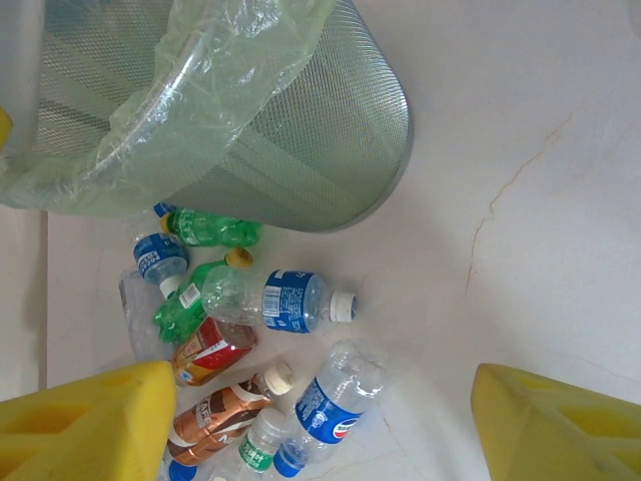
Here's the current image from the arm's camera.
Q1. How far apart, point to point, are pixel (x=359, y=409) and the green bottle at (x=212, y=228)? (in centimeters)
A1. 26.5 cm.

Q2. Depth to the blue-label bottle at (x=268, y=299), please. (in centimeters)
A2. 39.4 cm.

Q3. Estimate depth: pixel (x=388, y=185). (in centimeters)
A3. 40.3 cm.

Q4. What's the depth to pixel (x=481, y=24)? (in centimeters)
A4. 39.2 cm.

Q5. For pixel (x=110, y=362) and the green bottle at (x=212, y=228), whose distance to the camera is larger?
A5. Pixel (x=110, y=362).

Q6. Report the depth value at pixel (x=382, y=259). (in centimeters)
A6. 40.9 cm.

